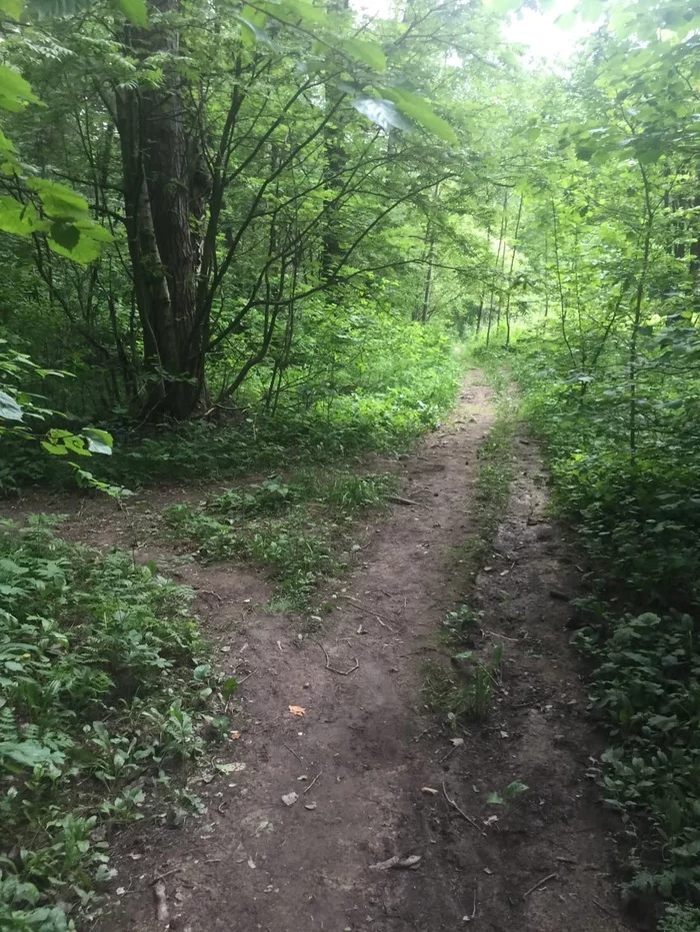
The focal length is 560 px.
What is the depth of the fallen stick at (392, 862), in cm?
269.7
